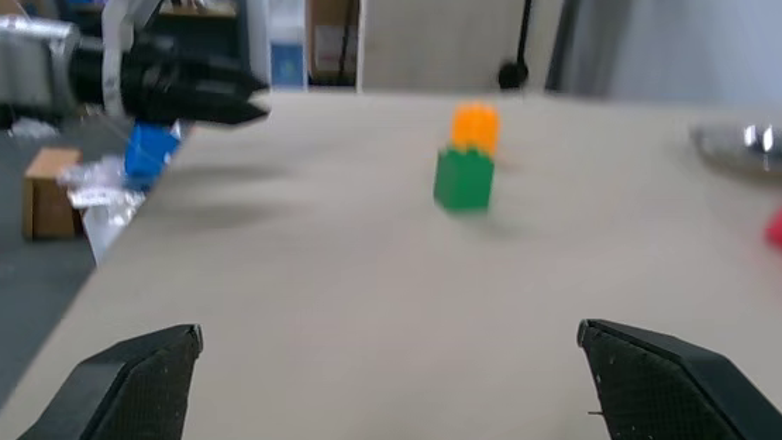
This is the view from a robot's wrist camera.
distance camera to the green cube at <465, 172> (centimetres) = 39.7
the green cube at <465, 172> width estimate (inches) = 1.7
